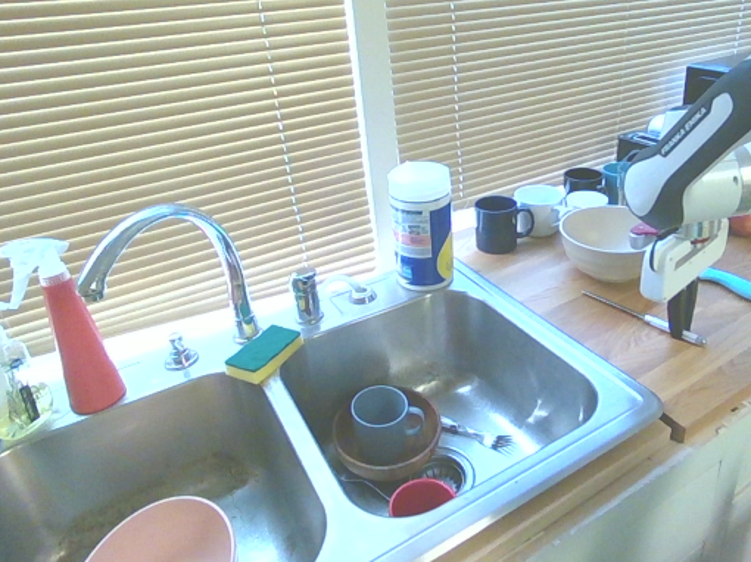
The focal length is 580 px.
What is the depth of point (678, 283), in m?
0.804
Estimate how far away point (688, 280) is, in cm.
82.6
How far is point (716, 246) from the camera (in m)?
0.874
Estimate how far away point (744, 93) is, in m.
0.532
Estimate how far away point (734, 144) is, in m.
0.568
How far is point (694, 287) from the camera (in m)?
0.864
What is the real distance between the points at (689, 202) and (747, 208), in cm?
8.1
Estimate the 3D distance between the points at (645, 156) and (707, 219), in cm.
10.9
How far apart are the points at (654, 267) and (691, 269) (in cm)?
8.8
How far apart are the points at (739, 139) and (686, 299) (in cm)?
36.4
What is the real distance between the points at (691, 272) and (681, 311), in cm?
6.3
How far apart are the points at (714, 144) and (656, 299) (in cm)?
28.1
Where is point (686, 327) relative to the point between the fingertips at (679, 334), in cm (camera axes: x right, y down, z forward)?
0.8, -1.3, -0.7
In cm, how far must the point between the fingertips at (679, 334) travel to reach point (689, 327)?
1.9
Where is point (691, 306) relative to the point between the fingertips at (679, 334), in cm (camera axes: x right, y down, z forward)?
1.0, -4.6, -1.9
